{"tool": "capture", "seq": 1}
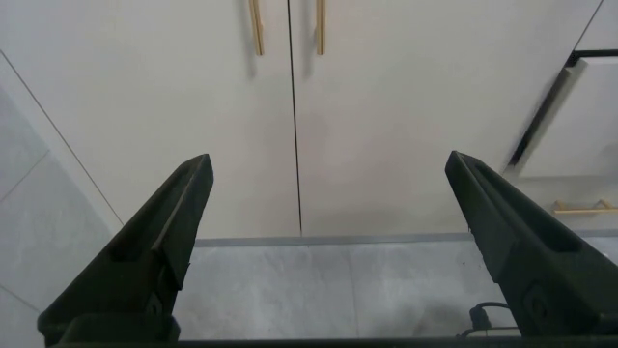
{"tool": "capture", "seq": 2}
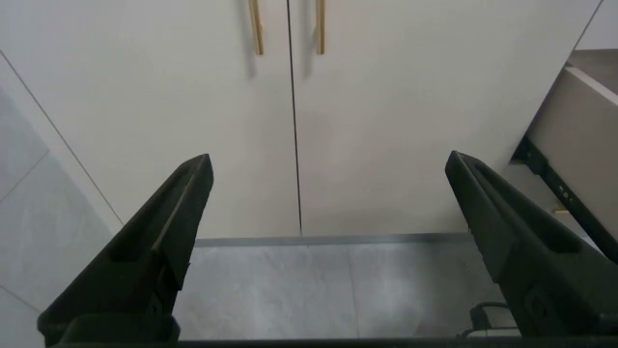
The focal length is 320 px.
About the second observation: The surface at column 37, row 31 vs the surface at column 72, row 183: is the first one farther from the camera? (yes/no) No
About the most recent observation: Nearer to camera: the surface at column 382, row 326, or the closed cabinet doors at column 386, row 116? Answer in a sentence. I'd say the closed cabinet doors at column 386, row 116.
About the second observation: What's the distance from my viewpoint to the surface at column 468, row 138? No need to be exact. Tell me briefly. 53 cm or so.
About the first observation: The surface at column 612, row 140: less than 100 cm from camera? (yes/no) Yes
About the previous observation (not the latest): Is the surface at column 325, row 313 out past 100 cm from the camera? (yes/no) No
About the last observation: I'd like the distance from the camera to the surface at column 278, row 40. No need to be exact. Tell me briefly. Roughly 40 cm.
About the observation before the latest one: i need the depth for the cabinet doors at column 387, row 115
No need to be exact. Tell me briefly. Roughly 49 cm.
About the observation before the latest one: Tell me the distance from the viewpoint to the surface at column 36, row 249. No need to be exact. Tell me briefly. 50 cm from the camera.
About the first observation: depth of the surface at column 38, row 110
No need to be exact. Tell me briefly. 47 cm from the camera.
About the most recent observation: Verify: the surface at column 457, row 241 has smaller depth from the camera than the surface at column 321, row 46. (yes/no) No
